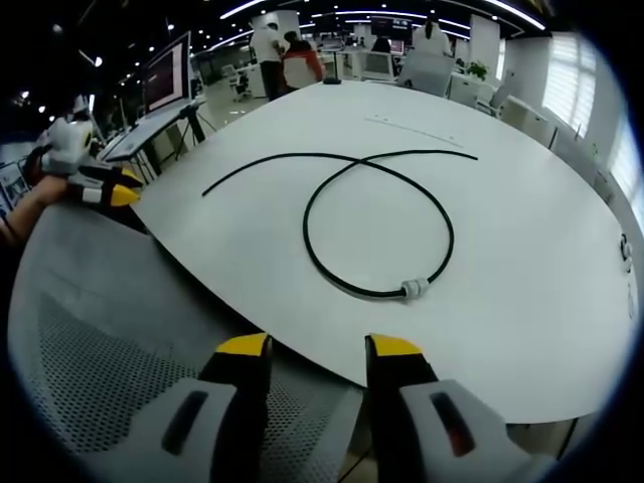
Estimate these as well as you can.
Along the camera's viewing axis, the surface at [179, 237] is 31.1 centimetres out.
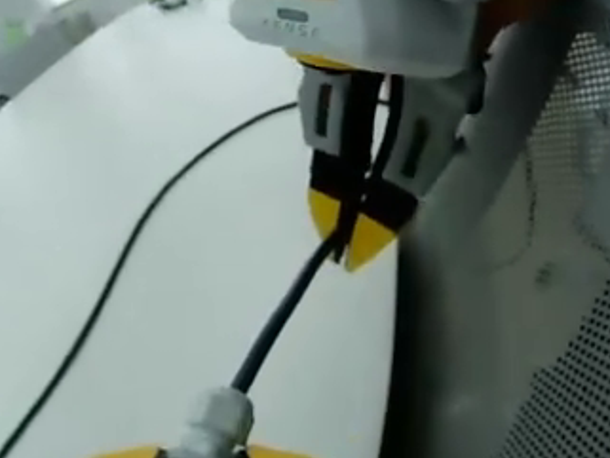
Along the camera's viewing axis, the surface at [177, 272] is 33.6 centimetres out.
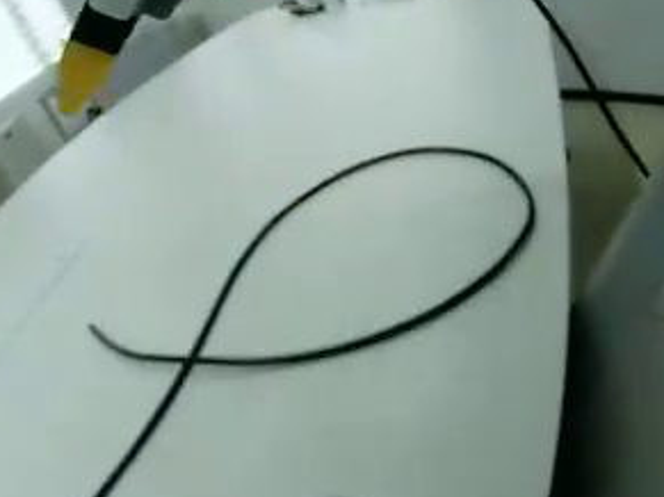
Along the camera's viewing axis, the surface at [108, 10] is 18.0 centimetres out.
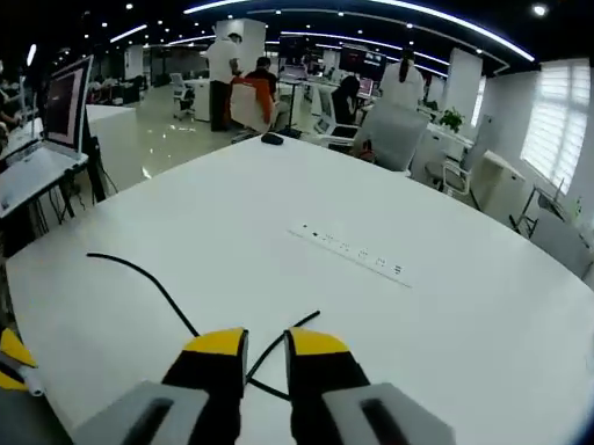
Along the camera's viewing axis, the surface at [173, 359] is 26.7 centimetres out.
